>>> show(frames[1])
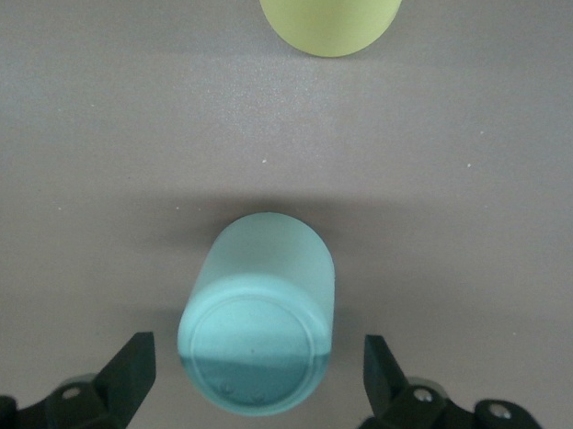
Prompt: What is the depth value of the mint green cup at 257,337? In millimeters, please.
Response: 123 mm

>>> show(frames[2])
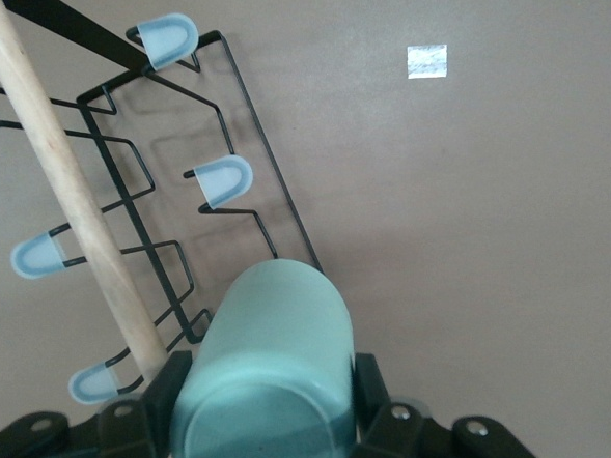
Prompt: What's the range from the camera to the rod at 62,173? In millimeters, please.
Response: 154 mm

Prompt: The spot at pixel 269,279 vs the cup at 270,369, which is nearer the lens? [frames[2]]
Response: the cup at 270,369

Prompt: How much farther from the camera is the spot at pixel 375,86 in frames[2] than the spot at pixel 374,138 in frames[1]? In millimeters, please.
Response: 120 mm

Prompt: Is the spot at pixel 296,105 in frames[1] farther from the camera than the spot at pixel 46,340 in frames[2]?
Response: no

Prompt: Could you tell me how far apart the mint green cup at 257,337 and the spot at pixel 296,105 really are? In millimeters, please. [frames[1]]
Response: 126 mm

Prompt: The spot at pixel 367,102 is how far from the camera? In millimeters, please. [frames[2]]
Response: 319 mm

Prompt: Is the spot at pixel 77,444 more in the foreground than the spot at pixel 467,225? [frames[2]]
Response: yes

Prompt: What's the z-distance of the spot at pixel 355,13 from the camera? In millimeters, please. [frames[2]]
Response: 309 mm

